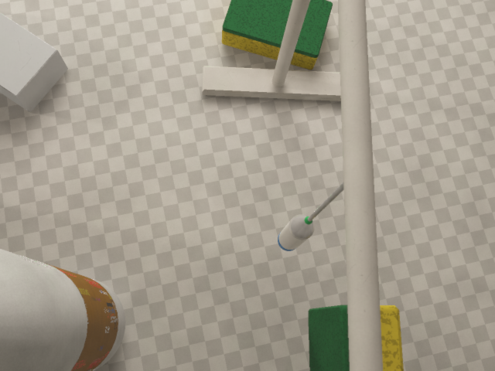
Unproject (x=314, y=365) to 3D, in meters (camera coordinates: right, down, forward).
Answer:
(0.040, 0.107, 0.303)

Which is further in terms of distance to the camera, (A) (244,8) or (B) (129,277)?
(A) (244,8)

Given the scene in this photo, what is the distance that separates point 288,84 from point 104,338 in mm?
312

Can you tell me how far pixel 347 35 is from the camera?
0.239 metres

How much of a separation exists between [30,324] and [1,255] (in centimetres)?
4.0

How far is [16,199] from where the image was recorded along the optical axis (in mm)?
505

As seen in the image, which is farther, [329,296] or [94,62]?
[94,62]

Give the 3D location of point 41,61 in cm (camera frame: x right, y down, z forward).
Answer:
(-20.1, -12.1, 50.0)

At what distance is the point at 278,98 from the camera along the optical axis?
552mm

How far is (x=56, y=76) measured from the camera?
0.530 meters

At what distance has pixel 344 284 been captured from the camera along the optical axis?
1.664ft

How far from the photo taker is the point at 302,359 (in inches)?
19.15

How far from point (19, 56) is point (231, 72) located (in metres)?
0.210

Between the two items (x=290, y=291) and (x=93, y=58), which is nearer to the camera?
(x=290, y=291)

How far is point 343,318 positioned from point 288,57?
0.985 ft

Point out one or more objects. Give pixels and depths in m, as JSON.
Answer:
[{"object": "sponge", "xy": [268, 25], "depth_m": 0.535}]

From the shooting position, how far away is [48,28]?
1.816 ft

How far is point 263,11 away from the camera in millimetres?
539
